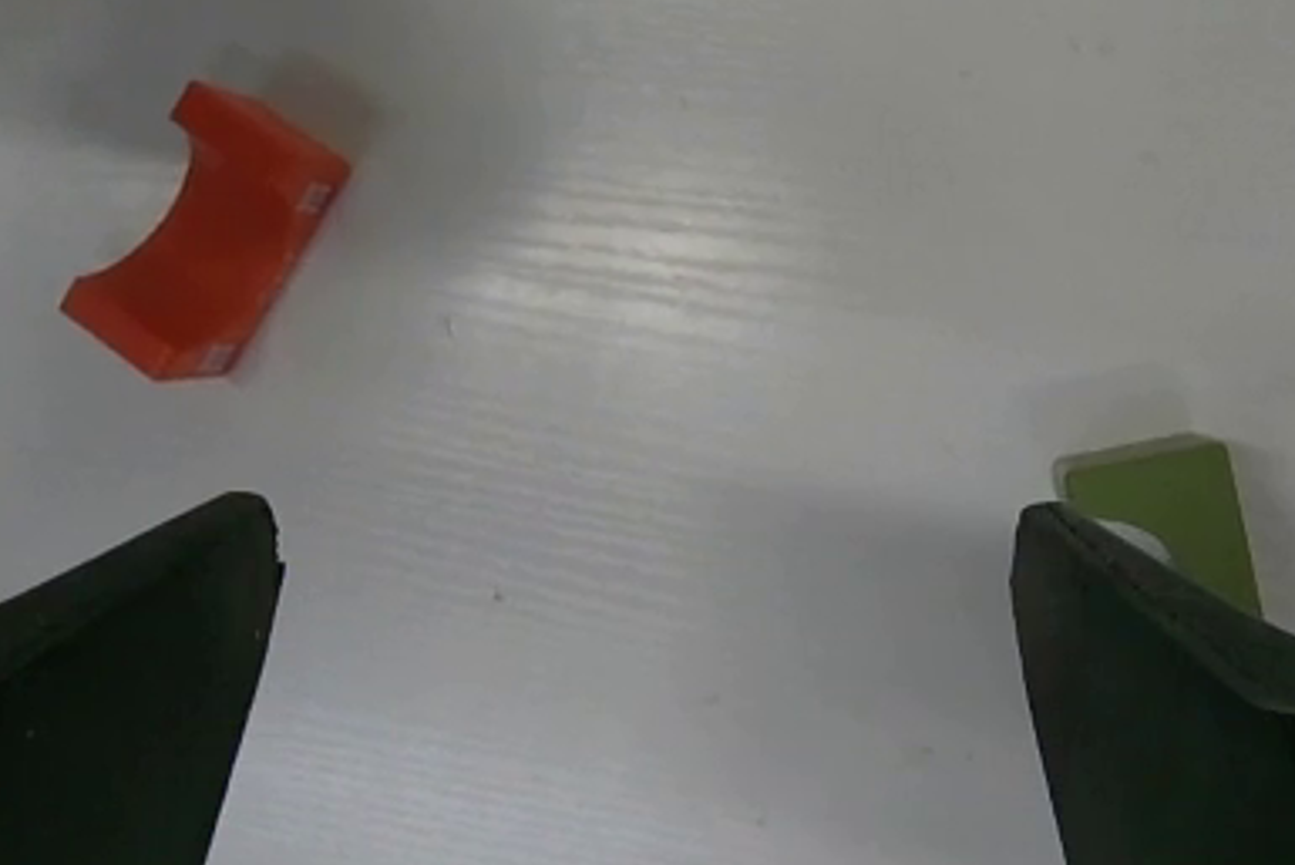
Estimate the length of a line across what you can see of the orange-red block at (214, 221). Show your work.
Physical span: about 6.1 cm
Endpoints: (131, 362), (277, 116)
Span in the image = sqrt((277 - 131)^2 + (362 - 116)^2) = 286 px
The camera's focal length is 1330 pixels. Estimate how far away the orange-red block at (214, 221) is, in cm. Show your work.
Distance from the camera = focal length * physical span / span in the image = 1330 * 6.1 / 286 = 28.4 cm
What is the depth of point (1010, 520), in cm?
27.7
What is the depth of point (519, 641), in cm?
29.7
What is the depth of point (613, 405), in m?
0.292
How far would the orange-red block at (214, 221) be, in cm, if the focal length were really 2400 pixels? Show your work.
Distance from the camera = focal length * physical span / span in the image = 2400 * 6.1 / 286 = 51.2 cm
